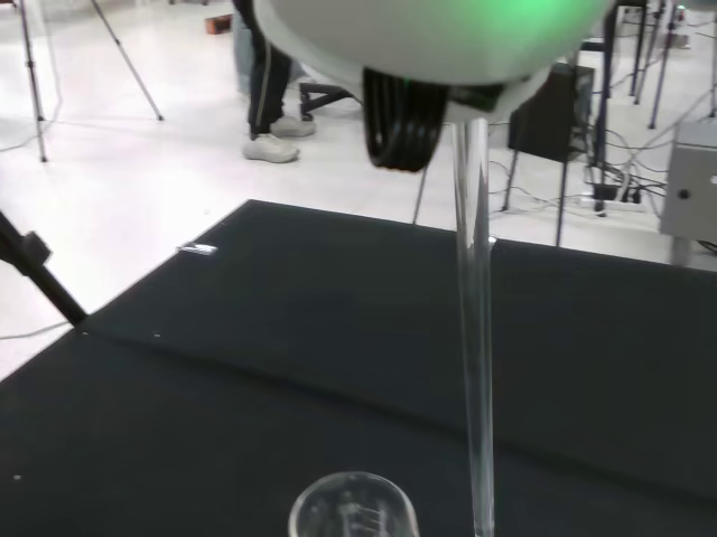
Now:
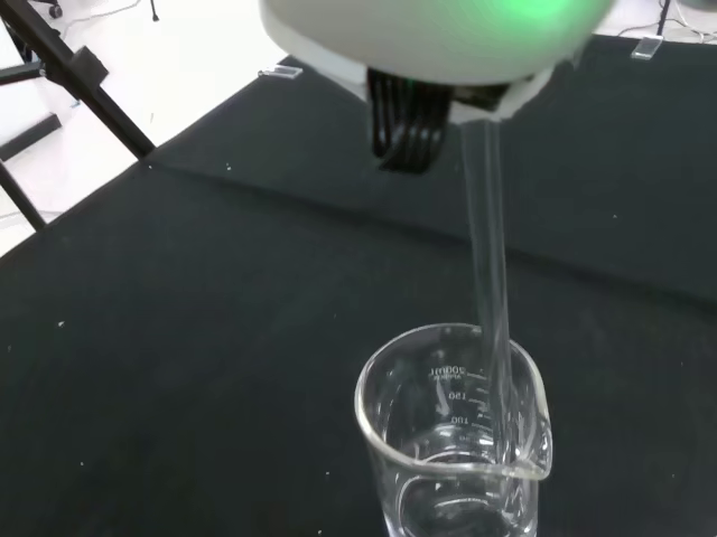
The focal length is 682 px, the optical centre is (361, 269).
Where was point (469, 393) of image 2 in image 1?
[366, 523]
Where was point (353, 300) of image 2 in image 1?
[269, 451]
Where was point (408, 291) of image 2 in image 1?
[313, 442]
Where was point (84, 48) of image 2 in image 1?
[32, 233]
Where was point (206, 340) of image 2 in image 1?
[148, 489]
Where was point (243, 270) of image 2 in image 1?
[176, 427]
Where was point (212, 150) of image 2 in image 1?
[140, 319]
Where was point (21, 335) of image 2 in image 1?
out of view
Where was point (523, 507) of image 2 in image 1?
out of view
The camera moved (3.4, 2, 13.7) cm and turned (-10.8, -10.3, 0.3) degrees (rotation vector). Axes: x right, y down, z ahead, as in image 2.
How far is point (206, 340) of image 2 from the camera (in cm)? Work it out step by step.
Same point in image 1: (148, 489)
Lens distortion: small
Corrected for the turn = (148, 489) rotated by (10.8, 10.3, -0.3) degrees = (284, 349)
Parallax in x = 284 − 206 = 78 px
Pixels from centre = 284 − 361 = -77 px
Depth = (focal length × move right − pixels from centre × move ahead) / parallax = (682 × 3.4 − (-77) × 13.7) / 78 = (2318.8 − (-1054.9)) / 78 = 3373.7 / 78 = 43.3 cm
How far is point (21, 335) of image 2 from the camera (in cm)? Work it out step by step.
Same point in image 1: out of view, so can't triangulate
Depth by eye ≈ 45.2 cm
